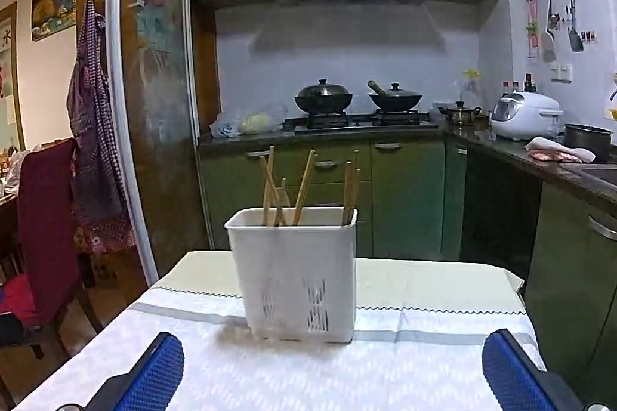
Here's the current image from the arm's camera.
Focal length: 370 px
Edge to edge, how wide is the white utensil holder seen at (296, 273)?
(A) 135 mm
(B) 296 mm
(A)
